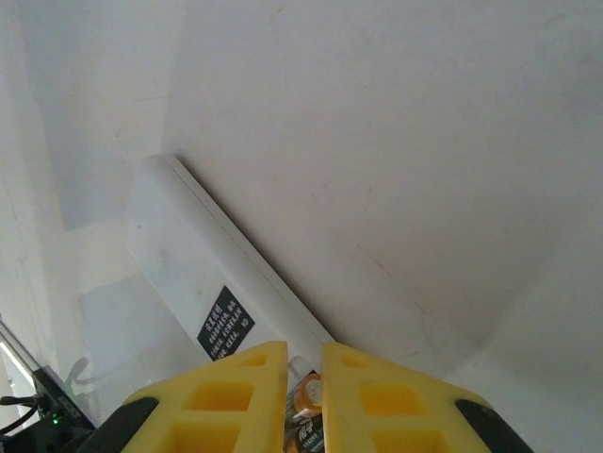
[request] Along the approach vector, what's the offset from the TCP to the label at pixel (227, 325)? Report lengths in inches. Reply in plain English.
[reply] 1.3 inches more.
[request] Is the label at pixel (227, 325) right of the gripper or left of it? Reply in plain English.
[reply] Left for the label at pixel (227, 325).
